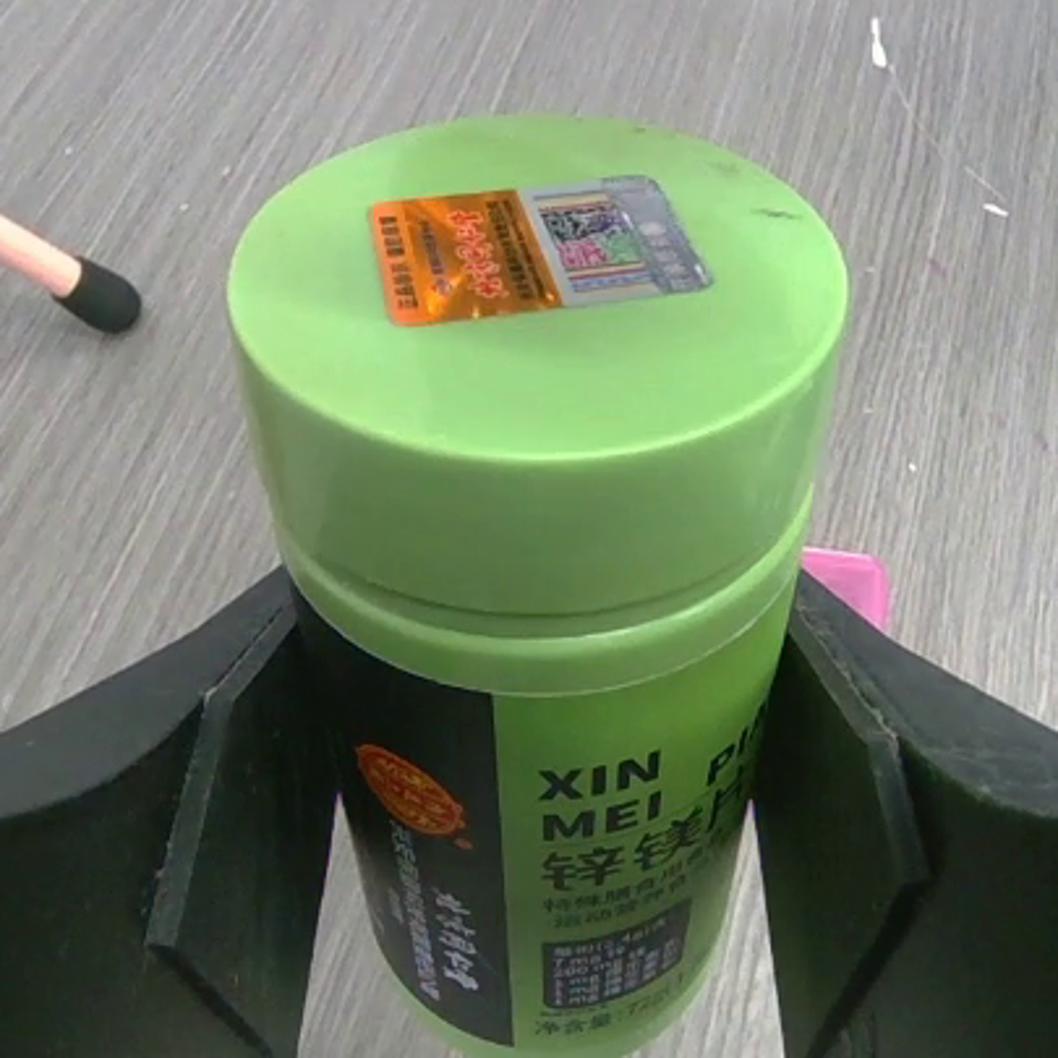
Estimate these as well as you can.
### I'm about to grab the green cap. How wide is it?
About 0.043m.

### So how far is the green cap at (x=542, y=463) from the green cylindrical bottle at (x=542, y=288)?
Estimated: 0.019m.

